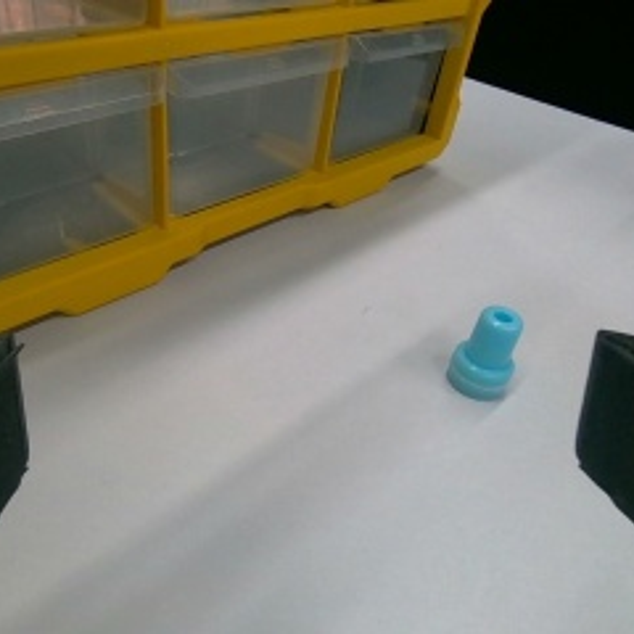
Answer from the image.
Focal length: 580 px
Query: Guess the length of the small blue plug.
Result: 4.1 cm
